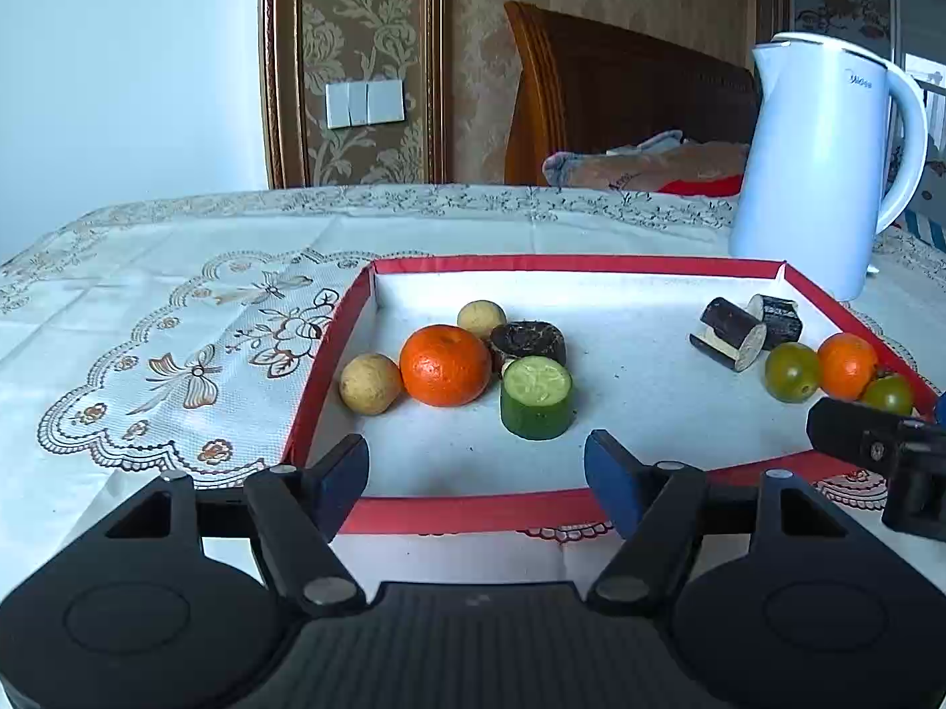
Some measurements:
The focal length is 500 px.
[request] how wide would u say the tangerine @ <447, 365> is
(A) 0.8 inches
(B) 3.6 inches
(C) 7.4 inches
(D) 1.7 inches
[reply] D
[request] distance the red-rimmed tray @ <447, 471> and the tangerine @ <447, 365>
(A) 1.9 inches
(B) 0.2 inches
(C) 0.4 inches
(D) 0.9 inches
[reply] A
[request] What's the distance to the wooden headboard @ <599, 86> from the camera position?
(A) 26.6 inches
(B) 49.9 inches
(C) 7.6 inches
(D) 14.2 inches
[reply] B
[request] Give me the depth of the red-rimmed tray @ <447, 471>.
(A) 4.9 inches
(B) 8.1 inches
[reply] B
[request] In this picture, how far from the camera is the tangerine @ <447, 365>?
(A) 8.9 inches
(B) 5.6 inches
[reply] A
